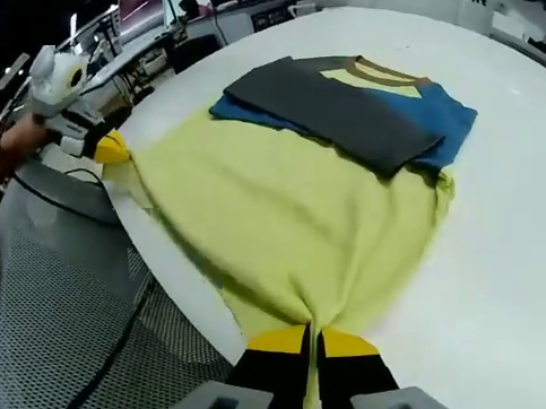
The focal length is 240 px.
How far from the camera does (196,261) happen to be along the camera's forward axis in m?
0.19

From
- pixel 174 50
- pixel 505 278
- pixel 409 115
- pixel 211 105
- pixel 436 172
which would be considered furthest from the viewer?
pixel 174 50

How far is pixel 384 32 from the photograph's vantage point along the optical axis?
0.45 meters

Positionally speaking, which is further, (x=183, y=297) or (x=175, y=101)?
(x=175, y=101)

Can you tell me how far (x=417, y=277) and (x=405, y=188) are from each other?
0.243ft

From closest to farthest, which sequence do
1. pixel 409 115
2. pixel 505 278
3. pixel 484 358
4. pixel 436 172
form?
pixel 484 358, pixel 505 278, pixel 436 172, pixel 409 115

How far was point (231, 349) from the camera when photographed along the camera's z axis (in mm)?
142

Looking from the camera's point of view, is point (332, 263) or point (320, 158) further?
point (320, 158)

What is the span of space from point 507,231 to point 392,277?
0.12 metres

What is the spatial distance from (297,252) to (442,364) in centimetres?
12.9

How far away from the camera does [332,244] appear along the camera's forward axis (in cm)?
16.2

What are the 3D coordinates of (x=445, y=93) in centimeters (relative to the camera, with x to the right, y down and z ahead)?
(23.4, -16.5, 24.4)

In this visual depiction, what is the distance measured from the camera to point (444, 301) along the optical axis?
120mm

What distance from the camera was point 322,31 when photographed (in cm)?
50.8

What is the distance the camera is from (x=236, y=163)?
0.23 metres

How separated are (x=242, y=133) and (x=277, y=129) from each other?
1.65 inches

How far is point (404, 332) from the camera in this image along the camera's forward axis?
0.12 m

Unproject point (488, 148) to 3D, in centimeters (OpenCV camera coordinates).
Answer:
(23.4, -6.9, 17.9)

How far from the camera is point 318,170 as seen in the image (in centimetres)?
21.0

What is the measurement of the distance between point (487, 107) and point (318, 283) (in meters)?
0.34

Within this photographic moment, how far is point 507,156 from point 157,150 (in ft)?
1.44

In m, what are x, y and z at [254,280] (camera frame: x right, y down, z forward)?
(-0.012, 0.049, 0.149)

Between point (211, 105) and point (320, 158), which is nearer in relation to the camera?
point (320, 158)
